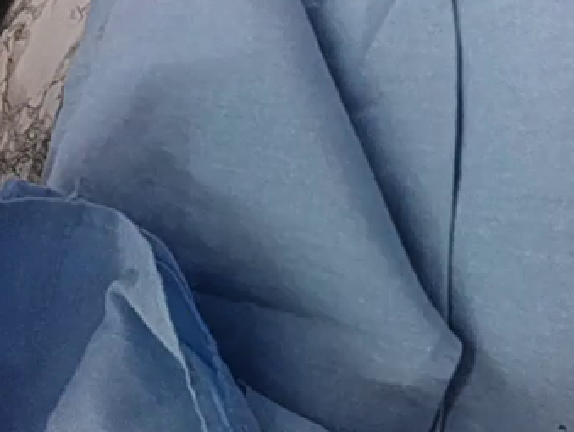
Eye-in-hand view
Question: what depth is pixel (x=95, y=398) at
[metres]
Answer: 0.125m

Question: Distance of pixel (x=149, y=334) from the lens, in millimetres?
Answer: 129mm

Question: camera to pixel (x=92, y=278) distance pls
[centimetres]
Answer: 13.4cm

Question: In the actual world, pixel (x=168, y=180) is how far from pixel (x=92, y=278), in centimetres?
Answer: 3.3cm

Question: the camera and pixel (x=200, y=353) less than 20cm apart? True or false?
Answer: true

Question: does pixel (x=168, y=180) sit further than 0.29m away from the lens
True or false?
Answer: false

